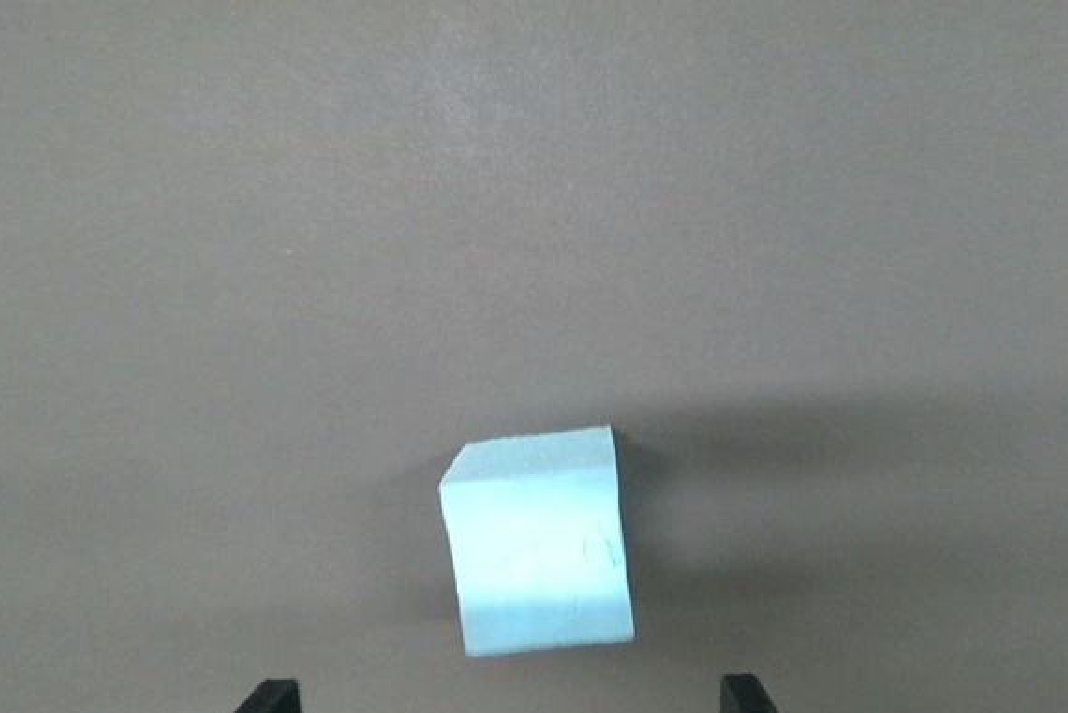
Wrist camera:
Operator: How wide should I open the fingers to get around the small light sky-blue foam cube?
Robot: roughly 5.3 centimeters
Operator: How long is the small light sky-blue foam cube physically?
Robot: roughly 7.6 centimeters
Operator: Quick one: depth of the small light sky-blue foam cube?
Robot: roughly 22.5 centimeters
